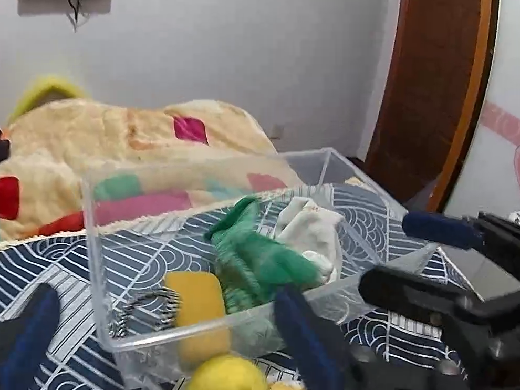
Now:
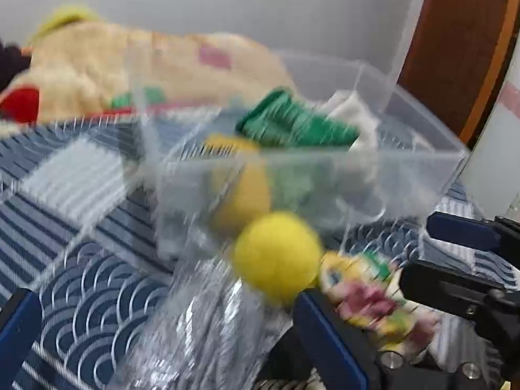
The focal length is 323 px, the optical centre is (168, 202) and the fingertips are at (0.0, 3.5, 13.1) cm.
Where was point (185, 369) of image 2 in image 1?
out of view
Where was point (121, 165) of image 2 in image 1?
[90, 295]
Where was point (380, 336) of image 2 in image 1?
out of view
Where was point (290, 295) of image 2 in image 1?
out of view
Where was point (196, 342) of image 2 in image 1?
out of view
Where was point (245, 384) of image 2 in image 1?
out of view
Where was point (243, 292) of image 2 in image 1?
out of view
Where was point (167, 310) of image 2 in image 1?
out of view
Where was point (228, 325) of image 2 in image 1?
out of view
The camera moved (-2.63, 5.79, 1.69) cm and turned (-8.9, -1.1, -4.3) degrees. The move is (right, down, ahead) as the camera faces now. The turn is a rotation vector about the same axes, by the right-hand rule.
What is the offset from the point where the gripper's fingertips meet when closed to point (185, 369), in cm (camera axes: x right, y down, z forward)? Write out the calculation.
Same point in image 1: out of view, so can't triangulate
Depth by eye ~ 11.5 cm
Right of the camera ~ 0.7 cm
Down from the camera ~ 6.6 cm
From the fingertips = (right, down, depth) - fingertips = (0.7, 6.6, 11.5) - (0.0, 3.5, 13.1) = (0.7, 3.1, -1.6) cm
Between the fingers? no
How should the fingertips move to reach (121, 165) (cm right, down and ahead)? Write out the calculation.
Same point in image 1: (90, 295)
Lens distortion: small
Corrected for the turn = (90, 295) rotated by (8.9, 1.1, 4.3) degrees = (94, 237)
Disparity in y = 237 - 165 = 72 px
Pixels from centre = 237 - 202 = 35 px
Depth = (focal length * move down - pixels from centre * move ahead) / disparity = (323 * 5.79 - 35 * 1.69) / 72 = (1870.17 - 59.15) / 72 = 1811.02 / 72 = 25.2 cm
Right of the camera = (x - centre x) * depth / focal length = (121 - 168) * 25.2 / 323 = -3.7 cm
Down from the camera = (y - centre y) * depth / focal length = (165 - 202) * 25.2 / 323 = -2.9 cm
From the fingertips = (right, down, depth) - fingertips = (-3.7, -2.9, 25.2) - (0.0, 3.5, 13.1) = (-3.7, -6.4, 12.1) cm
Between the fingers? no
